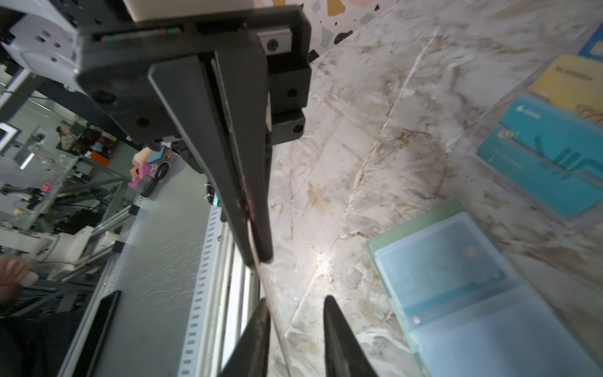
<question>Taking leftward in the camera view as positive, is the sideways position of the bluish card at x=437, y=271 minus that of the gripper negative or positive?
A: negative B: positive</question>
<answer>A</answer>
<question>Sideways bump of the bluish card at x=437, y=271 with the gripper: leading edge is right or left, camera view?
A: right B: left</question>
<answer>A</answer>
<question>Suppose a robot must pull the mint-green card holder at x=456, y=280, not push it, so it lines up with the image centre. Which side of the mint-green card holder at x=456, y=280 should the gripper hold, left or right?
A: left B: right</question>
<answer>A</answer>
